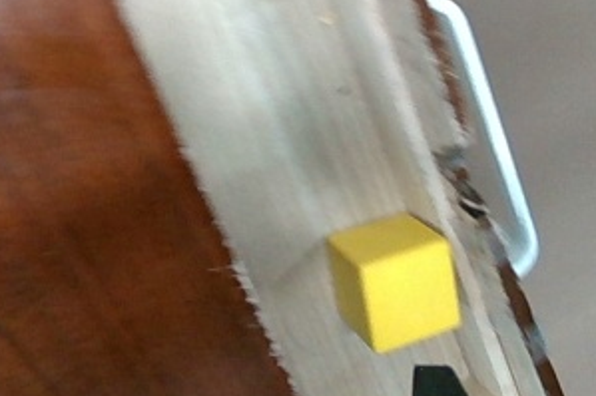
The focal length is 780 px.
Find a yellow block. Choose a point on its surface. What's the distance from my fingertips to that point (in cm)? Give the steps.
Where the fingertips would meet: pixel (186, 383), depth ≈ 16.4 cm
Yellow block: pixel (391, 263), depth ≈ 38.2 cm
Ahead = object depth − fingertip depth = 38.2 − 16.4 = 21.8 cm
Right of the fingertips ≈ 8.8 cm
Down from the fingertips ≈ 2.3 cm
Straight-line distance = √(ahead² + right² + down²) = √(21.8² + 8.8² + 2.3²) = 23.6 cm
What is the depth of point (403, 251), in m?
0.38
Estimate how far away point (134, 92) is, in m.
0.29
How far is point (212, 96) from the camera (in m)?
0.40
